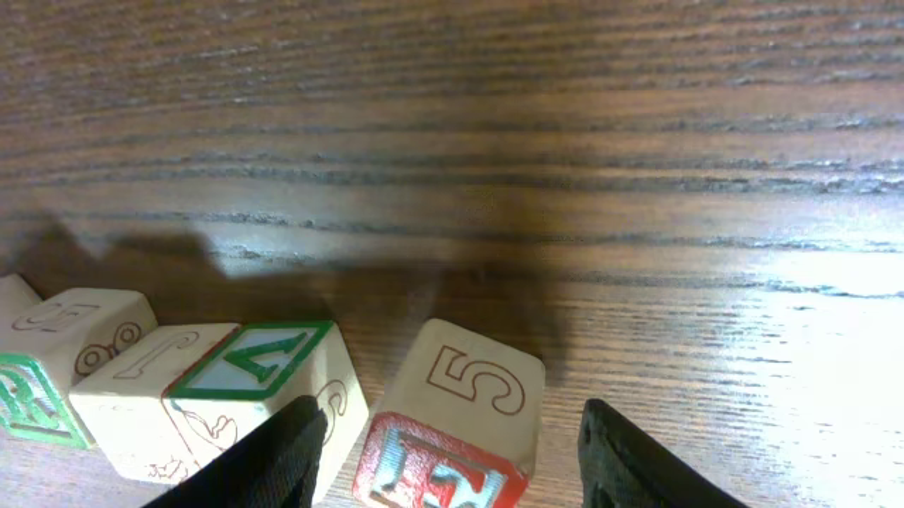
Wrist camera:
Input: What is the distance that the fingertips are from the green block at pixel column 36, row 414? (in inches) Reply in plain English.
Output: Right now, the green block at pixel column 36, row 414 is 4.3 in from the gripper tips.
